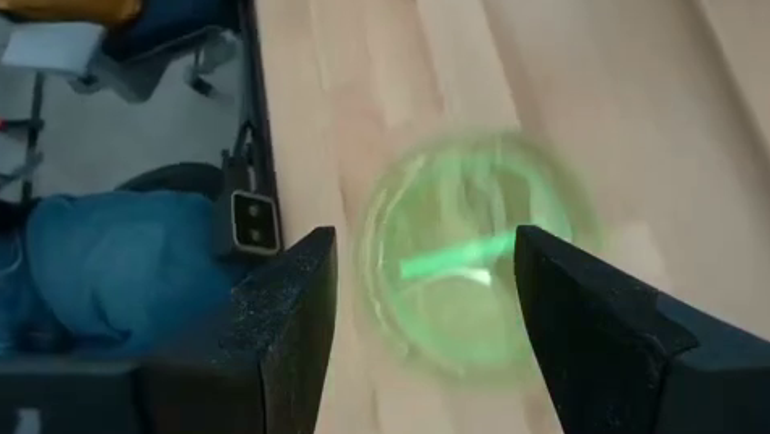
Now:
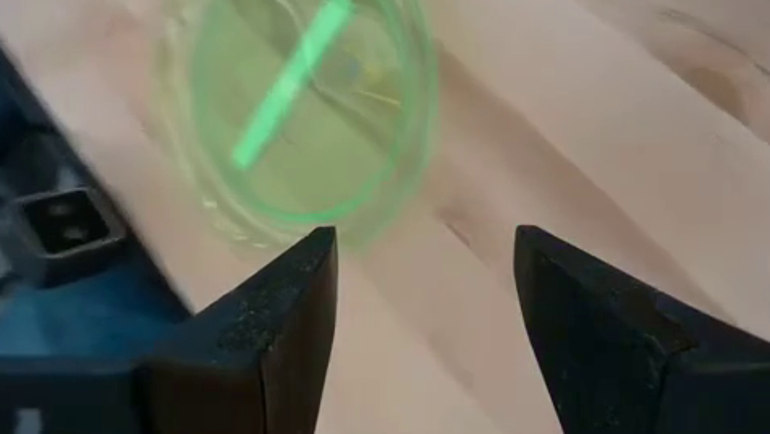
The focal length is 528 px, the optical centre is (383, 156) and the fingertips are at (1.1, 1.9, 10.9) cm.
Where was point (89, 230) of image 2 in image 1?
[264, 238]
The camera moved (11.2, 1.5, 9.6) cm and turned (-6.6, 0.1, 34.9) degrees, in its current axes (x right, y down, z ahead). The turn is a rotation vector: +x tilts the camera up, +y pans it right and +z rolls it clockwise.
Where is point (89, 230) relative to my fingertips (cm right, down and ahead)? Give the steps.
Same point in image 1: (264, 238)
Lens distortion: small
Without the rotation = (264, 238) rotated by (6.6, -0.1, -34.9) degrees = (315, 233)
Disparity in x = 315 - 89 = 226 px
Pixels from centre = 315 - 383 = -68 px
Depth = (focal length * move right - pixels from centre * move ahead) / disparity = (528 * 11.2 - (-68) * 9.6) / 226 = (5913.6 - (-652.8)) / 226 = 6566.4 / 226 = 29.1 cm
Right of the camera ≈ -16.4 cm
Down from the camera ≈ 4.1 cm
From the fingertips = (right, down, depth) - fingertips = (-16.4, 4.1, 29.1) - (1.1, 1.9, 10.9) = (-17.5, 2.2, 18.2) cm
Is that point where the fingertips would close? no
